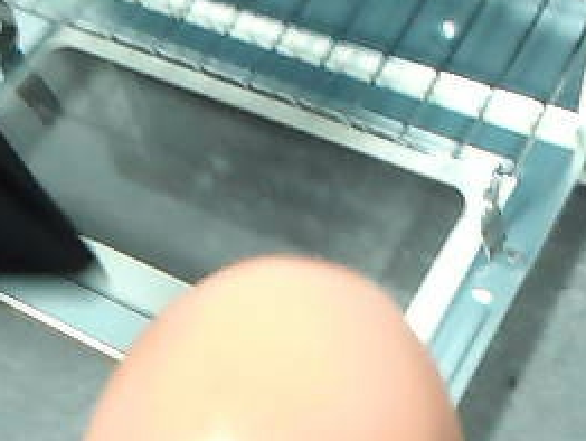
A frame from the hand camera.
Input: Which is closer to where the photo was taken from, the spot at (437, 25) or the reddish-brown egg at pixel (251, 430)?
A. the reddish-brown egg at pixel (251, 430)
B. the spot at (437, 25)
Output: A
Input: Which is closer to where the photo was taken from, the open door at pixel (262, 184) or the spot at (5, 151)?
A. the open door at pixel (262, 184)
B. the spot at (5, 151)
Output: B
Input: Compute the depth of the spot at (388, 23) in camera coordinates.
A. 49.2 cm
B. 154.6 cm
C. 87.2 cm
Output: A
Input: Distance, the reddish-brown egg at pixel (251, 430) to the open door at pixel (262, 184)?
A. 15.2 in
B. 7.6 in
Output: A
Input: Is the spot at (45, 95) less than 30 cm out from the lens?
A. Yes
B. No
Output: B
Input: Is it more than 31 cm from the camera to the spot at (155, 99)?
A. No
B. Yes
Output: B
